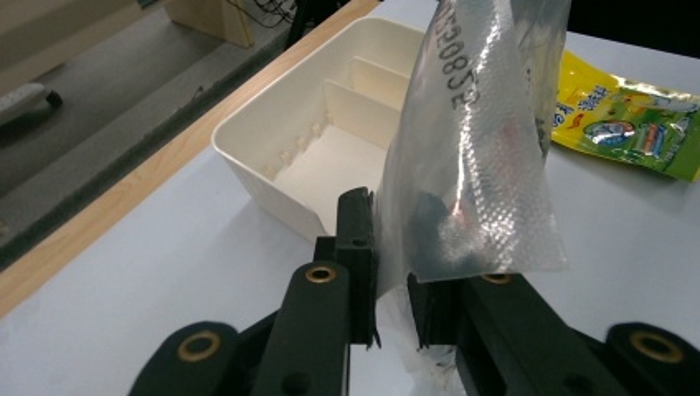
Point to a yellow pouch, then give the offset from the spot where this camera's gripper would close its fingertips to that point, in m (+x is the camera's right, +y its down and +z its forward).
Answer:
(631, 124), offset (0.269, -0.080, 0.238)

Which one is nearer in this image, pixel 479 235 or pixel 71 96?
pixel 479 235

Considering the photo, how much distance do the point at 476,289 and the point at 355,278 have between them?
0.089ft

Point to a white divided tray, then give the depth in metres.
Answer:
(273,149), 0.364 metres

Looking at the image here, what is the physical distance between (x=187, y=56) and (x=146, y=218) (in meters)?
1.537

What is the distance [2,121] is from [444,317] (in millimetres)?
1864

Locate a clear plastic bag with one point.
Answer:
[474, 165]

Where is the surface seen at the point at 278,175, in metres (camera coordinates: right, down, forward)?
(-0.076, -0.023, 0.378)

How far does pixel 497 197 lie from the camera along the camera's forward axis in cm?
7.0

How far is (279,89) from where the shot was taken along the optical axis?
0.337 meters

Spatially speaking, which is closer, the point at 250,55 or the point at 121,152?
the point at 121,152

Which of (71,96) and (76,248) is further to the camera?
(71,96)

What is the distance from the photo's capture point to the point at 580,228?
319mm

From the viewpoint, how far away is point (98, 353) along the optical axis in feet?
0.951

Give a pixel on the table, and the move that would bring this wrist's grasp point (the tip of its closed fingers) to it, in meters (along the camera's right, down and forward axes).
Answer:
(149, 273), offset (-0.195, 0.062, 0.216)

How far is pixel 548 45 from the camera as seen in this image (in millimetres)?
90

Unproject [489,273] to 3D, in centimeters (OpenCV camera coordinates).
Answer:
(2.6, 1.4, 6.8)

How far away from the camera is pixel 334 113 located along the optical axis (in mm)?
399

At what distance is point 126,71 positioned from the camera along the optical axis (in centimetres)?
160.6

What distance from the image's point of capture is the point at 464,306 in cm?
7.2

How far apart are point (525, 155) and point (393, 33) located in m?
0.352
